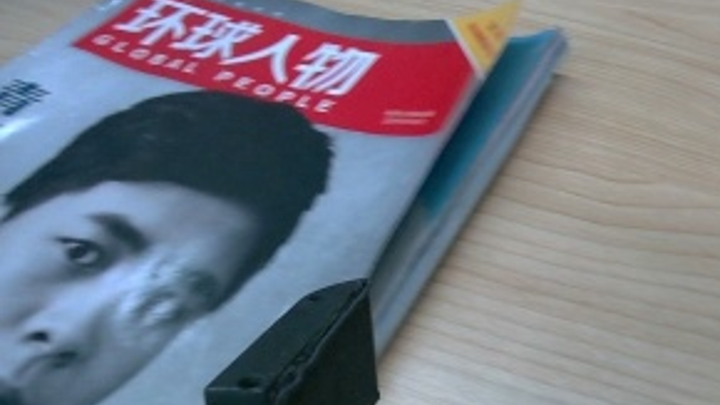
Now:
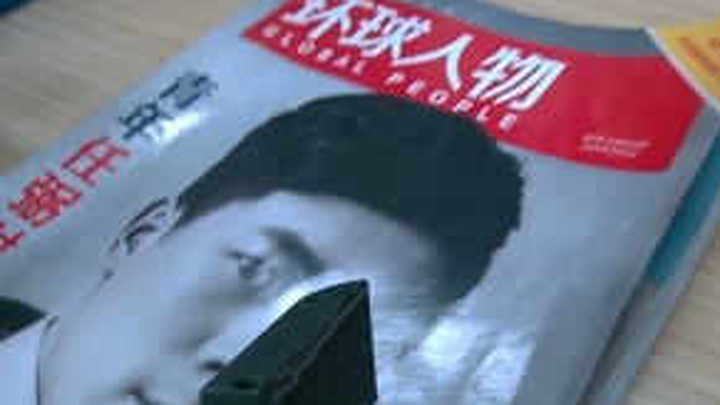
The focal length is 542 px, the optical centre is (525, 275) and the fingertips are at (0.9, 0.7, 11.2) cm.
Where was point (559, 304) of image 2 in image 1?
[352, 248]
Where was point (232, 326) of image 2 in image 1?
[59, 301]
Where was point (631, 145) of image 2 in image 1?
[421, 115]
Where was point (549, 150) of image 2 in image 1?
[357, 126]
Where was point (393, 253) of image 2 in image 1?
[214, 224]
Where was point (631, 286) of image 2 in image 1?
[399, 221]
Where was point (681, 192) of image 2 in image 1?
[444, 144]
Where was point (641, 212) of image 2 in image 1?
[419, 166]
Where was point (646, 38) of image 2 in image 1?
[445, 27]
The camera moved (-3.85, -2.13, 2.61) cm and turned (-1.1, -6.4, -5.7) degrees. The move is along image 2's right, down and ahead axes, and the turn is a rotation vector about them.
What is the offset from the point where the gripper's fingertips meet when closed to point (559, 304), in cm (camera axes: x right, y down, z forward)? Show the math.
Same point in image 1: (352, 248)
Lens distortion: small
Corrected for the turn = (352, 248) rotated by (1.1, 6.4, 5.7) degrees = (420, 225)
Shift in x = 420 - 559 = -139 px
Pixels from centre = 420 - 525 = -105 px
Depth = (focal length * move right - pixels from centre * move ahead) / shift = (542 * (-3.85) - (-105) * 2.61) / (-139) = (-2086.7 - (-274.05)) / (-139) = -1812.65 / (-139) = 13.0 cm
Right of the camera = (x - centre x) * depth / focal length = (559 - 525) * 13.0 / 542 = 0.8 cm
Down from the camera = (y - centre y) * depth / focal length = (304 - 275) * 13.0 / 542 = 0.7 cm
From the fingertips = (right, down, depth) - fingertips = (0.8, 0.7, 13.0) - (0.9, 0.7, 11.2) = (-0.1, 0.0, 1.8) cm
Is that point where the fingertips would close? no
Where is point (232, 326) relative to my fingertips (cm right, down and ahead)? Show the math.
Same point in image 1: (59, 301)
Lens distortion: small
Corrected for the turn = (59, 301) rotated by (1.1, 6.4, 5.7) degrees = (156, 249)
Shift in y = 249 - 326 = -77 px
Pixels from centre = 249 - 275 = -26 px
Depth = (focal length * move down - pixels from centre * move ahead) / shift = (542 * (-2.13) - (-26) * 2.61) / (-77) = (-1154.46 - (-67.86)) / (-77) = -1086.6 / (-77) = 14.1 cm
Right of the camera = (x - centre x) * depth / focal length = (232 - 525) * 14.1 / 542 = -7.6 cm
Down from the camera = (y - centre y) * depth / focal length = (326 - 275) * 14.1 / 542 = 1.3 cm
From the fingertips = (right, down, depth) - fingertips = (-7.6, 1.3, 14.1) - (0.9, 0.7, 11.2) = (-8.5, 0.6, 2.9) cm
Is that point where the fingertips would close? no
